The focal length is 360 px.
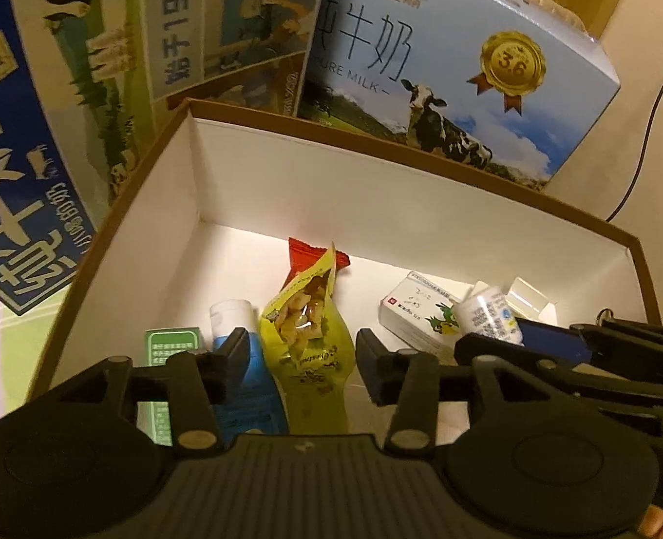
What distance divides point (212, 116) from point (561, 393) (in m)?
0.20

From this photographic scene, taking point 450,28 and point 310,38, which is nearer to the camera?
point 450,28

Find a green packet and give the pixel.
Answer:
(170, 353)

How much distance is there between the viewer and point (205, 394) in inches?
3.05

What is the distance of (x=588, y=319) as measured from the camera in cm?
25.7

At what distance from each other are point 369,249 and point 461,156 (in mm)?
107

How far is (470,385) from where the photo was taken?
9.3 cm

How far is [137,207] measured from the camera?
0.15 metres

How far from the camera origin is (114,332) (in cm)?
15.2

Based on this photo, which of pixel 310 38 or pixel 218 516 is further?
pixel 310 38

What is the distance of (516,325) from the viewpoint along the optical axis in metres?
0.16

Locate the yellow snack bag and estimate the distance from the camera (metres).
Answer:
(309,343), 0.223 metres

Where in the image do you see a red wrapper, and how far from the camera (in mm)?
[306, 255], 268 mm

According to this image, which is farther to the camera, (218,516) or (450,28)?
(450,28)

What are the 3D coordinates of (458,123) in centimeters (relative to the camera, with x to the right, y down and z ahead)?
(9.8, -11.0, 25.0)

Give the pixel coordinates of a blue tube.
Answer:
(259, 387)

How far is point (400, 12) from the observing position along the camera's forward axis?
0.21 metres

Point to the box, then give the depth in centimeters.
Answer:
[411,204], 22.5 centimeters

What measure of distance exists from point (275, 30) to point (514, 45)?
6.18 inches

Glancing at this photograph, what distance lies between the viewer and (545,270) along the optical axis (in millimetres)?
261

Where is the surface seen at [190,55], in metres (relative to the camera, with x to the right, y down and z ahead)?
(-0.076, -0.117, 0.163)

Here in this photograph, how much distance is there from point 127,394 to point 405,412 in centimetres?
6.5
